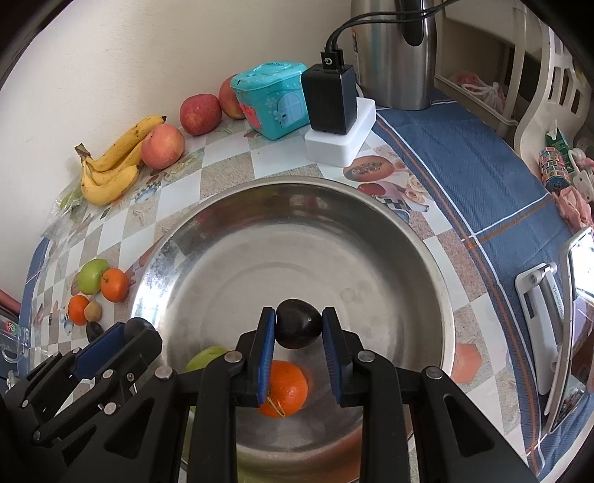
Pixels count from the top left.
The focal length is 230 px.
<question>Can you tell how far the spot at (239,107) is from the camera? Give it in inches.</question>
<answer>roughly 11.2 in</answer>
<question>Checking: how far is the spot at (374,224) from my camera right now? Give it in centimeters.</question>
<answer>roughly 15.0 cm</answer>
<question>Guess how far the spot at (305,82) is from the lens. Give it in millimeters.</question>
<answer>roughly 155 mm</answer>
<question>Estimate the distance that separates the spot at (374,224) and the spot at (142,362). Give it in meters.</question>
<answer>roughly 0.173 m</answer>
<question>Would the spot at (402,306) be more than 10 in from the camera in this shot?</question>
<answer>no</answer>
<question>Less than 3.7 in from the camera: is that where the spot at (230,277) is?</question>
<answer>no</answer>
